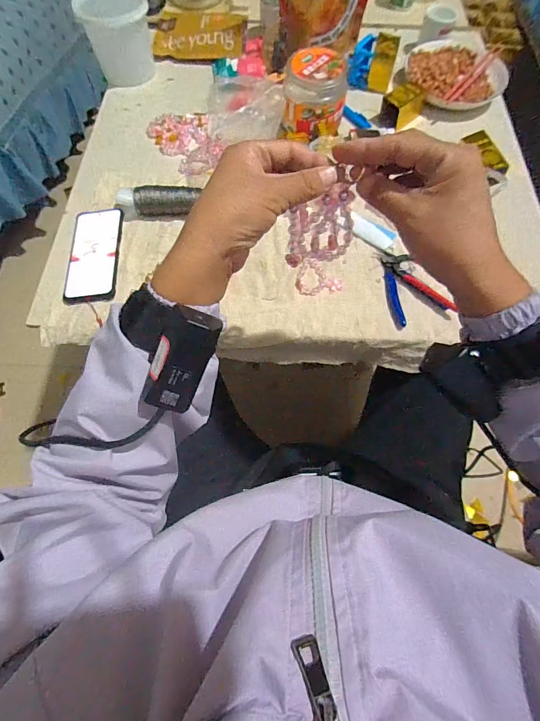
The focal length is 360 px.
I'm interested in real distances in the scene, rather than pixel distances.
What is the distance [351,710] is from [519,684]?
76 mm

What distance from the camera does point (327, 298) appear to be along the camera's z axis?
52.9cm

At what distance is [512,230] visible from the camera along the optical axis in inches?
25.64

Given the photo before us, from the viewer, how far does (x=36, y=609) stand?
187mm

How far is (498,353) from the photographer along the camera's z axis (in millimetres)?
267

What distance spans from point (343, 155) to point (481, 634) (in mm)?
308

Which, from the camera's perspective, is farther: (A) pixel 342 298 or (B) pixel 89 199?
(B) pixel 89 199

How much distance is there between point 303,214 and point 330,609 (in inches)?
11.48

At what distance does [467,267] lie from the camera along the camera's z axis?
246 millimetres

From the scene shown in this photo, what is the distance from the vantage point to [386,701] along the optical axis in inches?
5.50

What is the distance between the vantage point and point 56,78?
1139 mm

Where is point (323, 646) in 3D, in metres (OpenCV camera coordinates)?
(0.023, 0.124, 0.157)

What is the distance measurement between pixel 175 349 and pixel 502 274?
8.90 inches

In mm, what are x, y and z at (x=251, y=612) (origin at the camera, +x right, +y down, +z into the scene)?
(-9, 117, 168)

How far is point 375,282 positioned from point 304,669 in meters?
0.482

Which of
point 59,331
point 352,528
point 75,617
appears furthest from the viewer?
point 59,331

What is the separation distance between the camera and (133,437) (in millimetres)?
260

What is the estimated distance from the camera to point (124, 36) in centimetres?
66.8

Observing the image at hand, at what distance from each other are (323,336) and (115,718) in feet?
1.400

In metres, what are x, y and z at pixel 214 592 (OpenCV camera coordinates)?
(-0.030, 0.126, 0.197)

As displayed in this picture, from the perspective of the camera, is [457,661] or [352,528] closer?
[457,661]

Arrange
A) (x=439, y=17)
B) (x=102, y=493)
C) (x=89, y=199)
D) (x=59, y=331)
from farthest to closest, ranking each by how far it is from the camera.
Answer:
(x=439, y=17) > (x=89, y=199) > (x=59, y=331) > (x=102, y=493)

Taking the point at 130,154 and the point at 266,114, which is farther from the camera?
the point at 130,154
